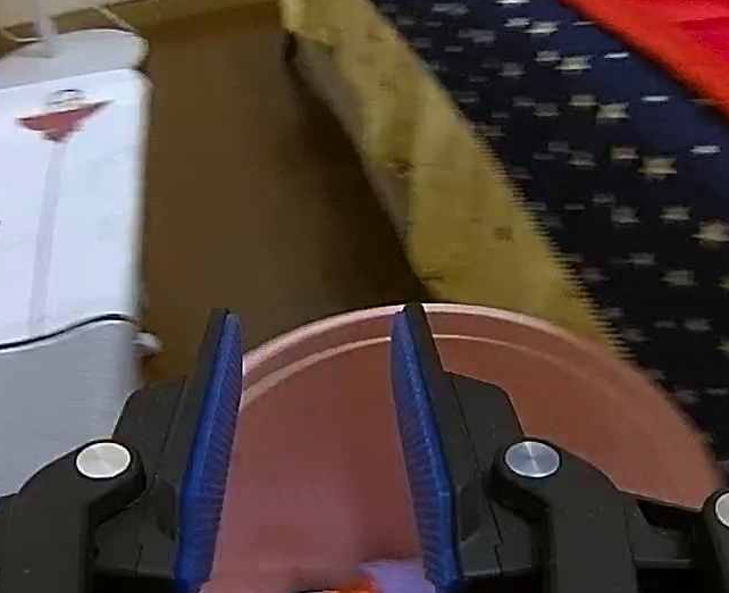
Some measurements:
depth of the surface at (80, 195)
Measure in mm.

432mm

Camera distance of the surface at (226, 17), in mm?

1561mm

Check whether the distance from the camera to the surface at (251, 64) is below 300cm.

yes

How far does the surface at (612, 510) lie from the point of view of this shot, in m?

0.075m

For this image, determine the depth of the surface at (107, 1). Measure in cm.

144.2cm

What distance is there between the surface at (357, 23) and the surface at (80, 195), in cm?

34.7cm

